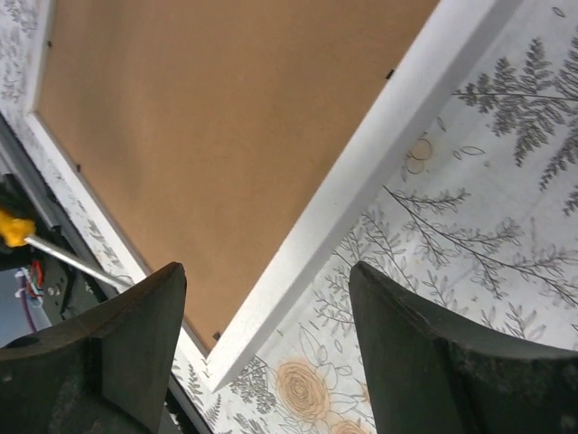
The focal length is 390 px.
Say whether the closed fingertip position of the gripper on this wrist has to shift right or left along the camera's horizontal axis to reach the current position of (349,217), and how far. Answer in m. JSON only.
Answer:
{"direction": "right", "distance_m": 0.038}

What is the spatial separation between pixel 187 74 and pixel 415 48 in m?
0.144

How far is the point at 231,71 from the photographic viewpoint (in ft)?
0.728

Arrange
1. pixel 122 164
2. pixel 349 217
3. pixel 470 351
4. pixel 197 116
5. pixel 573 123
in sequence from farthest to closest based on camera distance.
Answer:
pixel 122 164 > pixel 197 116 > pixel 349 217 > pixel 573 123 > pixel 470 351

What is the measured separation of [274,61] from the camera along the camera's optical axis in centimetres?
20.4

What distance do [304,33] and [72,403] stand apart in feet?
0.595

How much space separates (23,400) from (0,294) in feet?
2.281

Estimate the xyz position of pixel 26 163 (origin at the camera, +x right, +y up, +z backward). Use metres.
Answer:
(-0.334, 0.068, -0.477)

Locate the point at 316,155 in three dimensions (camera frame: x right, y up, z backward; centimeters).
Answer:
(1.3, 3.0, -19.6)

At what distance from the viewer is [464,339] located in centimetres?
7.6

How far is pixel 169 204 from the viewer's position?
10.70 inches

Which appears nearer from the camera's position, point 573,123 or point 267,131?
point 573,123

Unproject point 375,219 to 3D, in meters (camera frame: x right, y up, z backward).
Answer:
(0.044, -0.001, -0.203)

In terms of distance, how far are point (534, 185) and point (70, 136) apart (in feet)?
1.167

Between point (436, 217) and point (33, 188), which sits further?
point (33, 188)

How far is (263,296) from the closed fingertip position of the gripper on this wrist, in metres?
0.081

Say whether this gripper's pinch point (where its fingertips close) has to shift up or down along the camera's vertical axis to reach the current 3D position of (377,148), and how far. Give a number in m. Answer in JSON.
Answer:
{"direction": "up", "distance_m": 0.050}

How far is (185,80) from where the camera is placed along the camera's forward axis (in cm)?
24.5

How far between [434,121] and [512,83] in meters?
0.032

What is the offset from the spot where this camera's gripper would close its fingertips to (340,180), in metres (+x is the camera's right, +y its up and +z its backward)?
(0.033, 0.037, -0.038)

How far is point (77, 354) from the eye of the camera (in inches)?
2.57

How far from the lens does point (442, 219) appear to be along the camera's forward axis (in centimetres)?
18.4

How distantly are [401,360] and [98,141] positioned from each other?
0.307 m

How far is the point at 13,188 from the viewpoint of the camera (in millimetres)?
485

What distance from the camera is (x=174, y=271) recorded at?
0.131 meters

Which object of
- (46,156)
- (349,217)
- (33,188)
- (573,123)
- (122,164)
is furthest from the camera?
(33,188)

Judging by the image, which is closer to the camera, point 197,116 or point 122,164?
point 197,116
